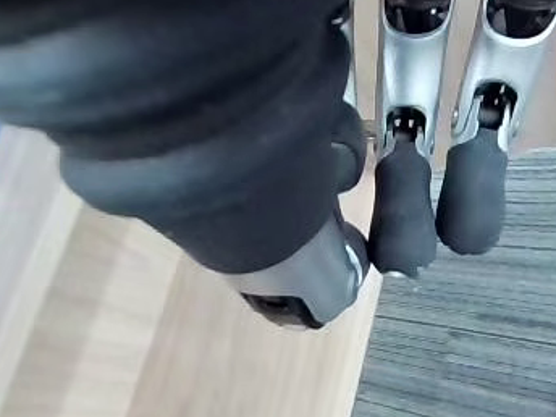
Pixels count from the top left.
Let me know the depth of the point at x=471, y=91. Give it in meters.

0.121 m

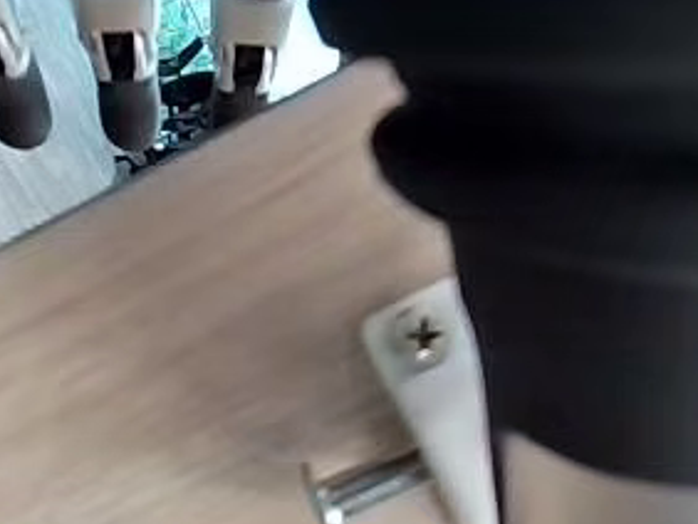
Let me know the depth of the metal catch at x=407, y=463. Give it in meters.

0.110 m

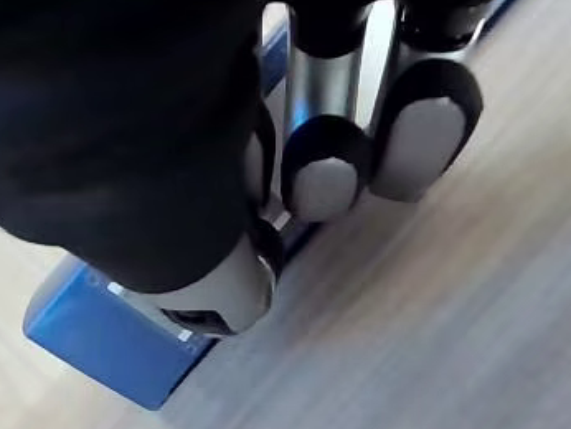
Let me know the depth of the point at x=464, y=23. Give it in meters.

0.102 m

